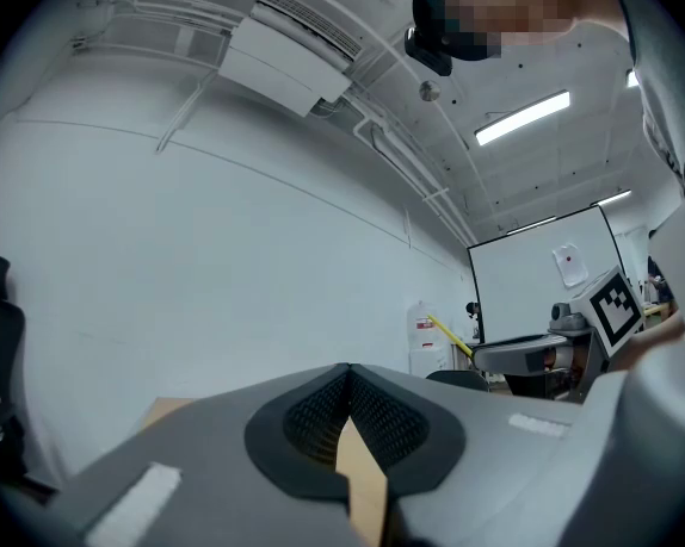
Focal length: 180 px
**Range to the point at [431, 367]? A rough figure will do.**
Approximately 55 inches.

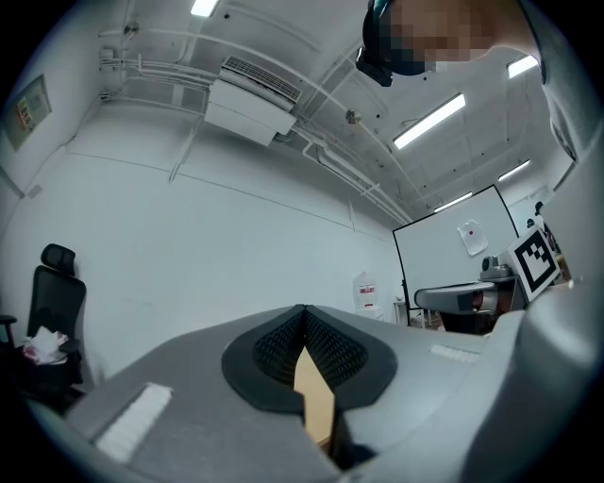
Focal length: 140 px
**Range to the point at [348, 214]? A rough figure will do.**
Approximately 93 inches.

